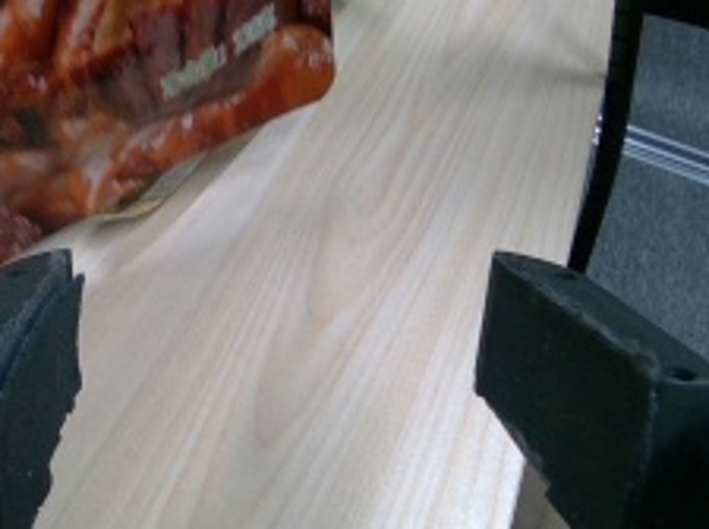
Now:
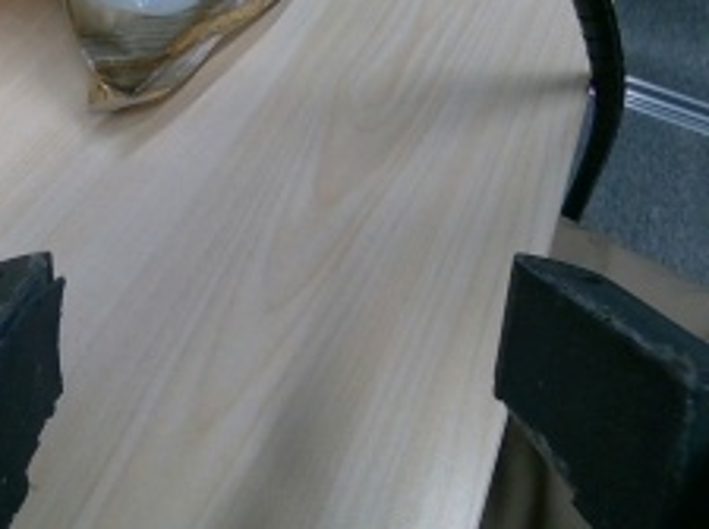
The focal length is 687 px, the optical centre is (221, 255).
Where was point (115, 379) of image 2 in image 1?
[102, 525]
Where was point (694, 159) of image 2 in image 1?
[681, 203]
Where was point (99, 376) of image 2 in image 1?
[86, 522]
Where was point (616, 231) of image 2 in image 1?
[605, 275]
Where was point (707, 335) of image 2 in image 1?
hidden
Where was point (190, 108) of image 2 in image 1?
[181, 218]
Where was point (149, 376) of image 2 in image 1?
[137, 521]
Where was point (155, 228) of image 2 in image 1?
[145, 353]
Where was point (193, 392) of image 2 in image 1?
out of view
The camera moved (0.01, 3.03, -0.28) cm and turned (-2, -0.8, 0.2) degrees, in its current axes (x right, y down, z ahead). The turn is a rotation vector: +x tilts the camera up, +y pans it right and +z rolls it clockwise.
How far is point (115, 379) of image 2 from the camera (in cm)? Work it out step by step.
Same point in image 1: (102, 525)
Lens distortion: small
Corrected for the turn = (102, 525) rotated by (2, 0.8, -0.2) degrees = (114, 497)
Shift in y = 497 − 379 = 118 px
Pixels from centre = 497 − 255 = 242 px
Depth = (focal length × move down − pixels from centre × move ahead) / shift = (687 × 3.03 − 242 × (-0.28)) / 118 = (2081.61 − (-67.76)) / 118 = 2149.37 / 118 = 18.2 cm
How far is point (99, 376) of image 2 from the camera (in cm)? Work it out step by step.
Same point in image 1: (86, 522)
Lens distortion: small
Corrected for the turn = (86, 522) rotated by (2, 0.8, -0.2) degrees = (98, 495)
Shift in y = 495 − 376 = 119 px
Pixels from centre = 495 − 255 = 240 px
Depth = (focal length × move down − pixels from centre × move ahead) / shift = (687 × 3.03 − 240 × (-0.28)) / 119 = (2081.61 − (-67.2)) / 119 = 2148.81 / 119 = 18.1 cm
